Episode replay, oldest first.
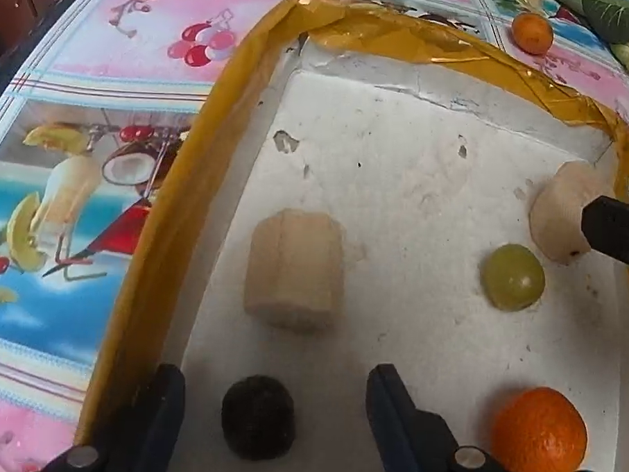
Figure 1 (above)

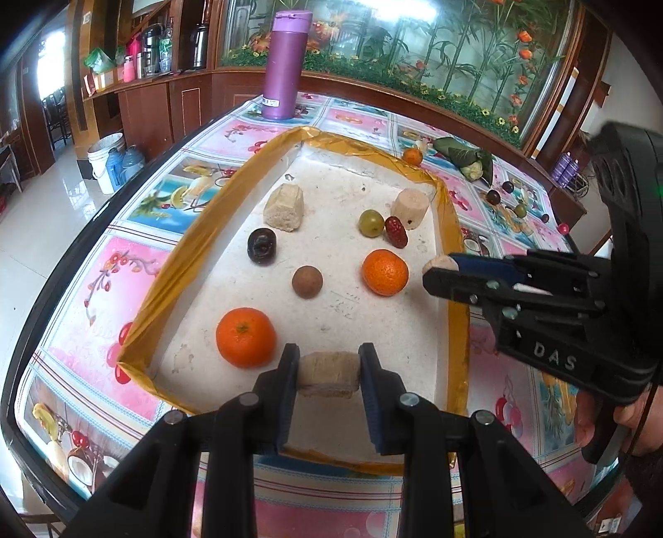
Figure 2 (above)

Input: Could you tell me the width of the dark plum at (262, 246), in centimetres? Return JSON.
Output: {"estimate_cm": 2.1}
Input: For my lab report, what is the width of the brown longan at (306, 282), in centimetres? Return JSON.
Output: {"estimate_cm": 2.2}
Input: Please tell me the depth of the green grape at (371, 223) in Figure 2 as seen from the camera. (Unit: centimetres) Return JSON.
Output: {"estimate_cm": 21.8}
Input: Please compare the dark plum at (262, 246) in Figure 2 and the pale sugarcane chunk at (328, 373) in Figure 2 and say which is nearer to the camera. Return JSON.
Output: {"estimate": "pale sugarcane chunk"}
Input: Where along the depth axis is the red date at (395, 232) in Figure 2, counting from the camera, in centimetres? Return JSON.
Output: {"estimate_cm": 21.5}
